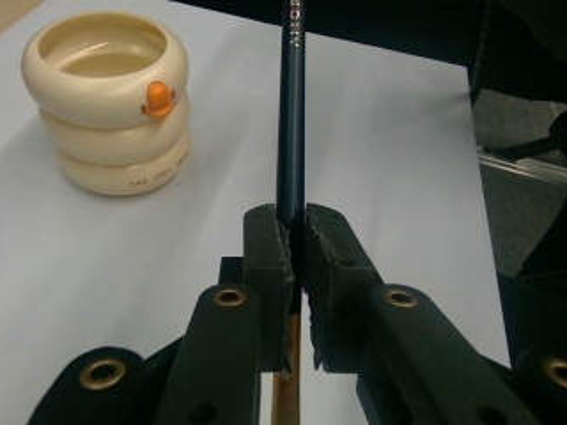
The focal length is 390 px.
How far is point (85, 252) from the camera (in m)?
0.26
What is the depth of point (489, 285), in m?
0.28
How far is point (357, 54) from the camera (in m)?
0.45
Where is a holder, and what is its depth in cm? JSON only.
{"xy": [114, 107], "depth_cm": 22.4}
